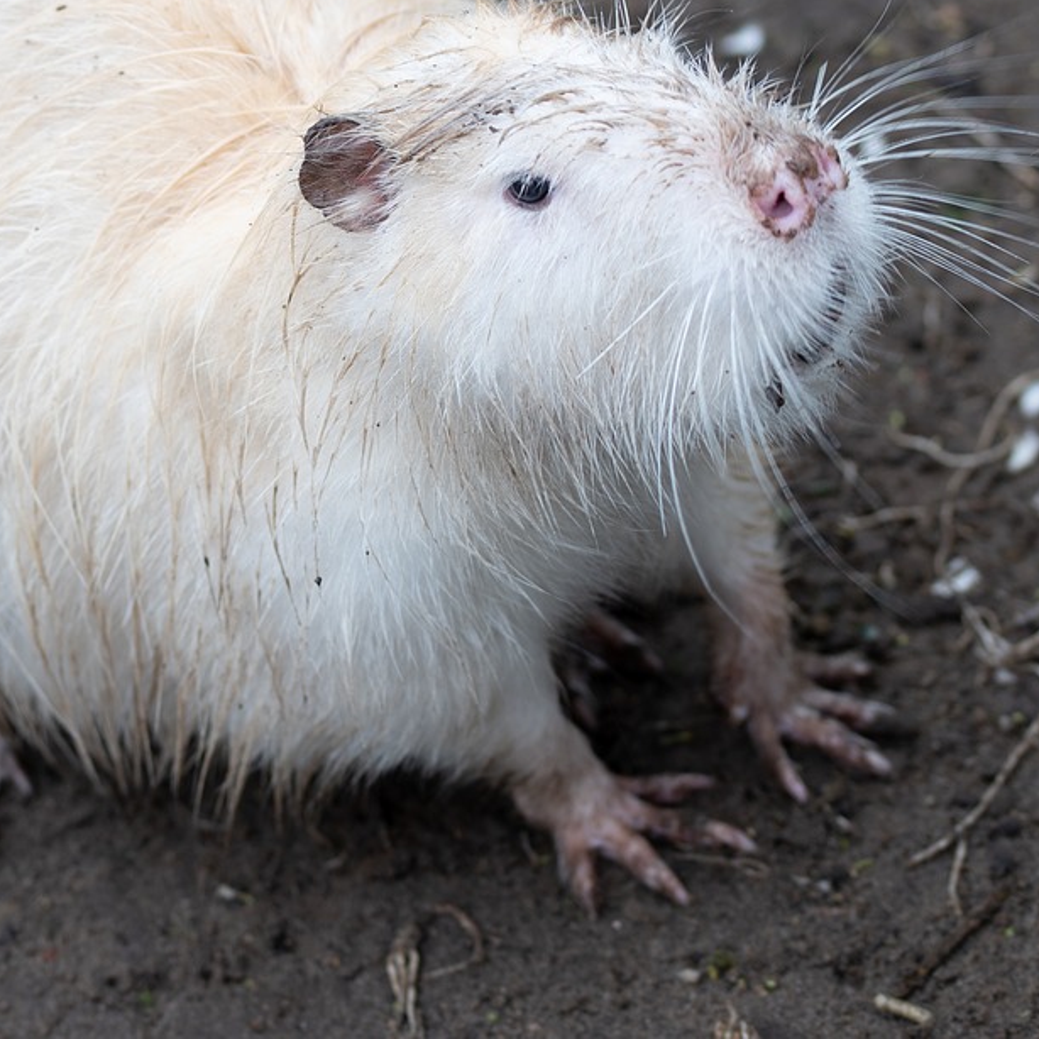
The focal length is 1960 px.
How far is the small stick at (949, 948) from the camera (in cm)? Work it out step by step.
Opposite edges: (897, 997), (1012, 885)
Actual size ≈ 24.4 cm
Apparent size = √((1012 - 897)² + (997 - 885)²) = 161 px
Distance = focal length · actual size / apparent size = 1960 · 24.4 / 161 = 297.0 cm
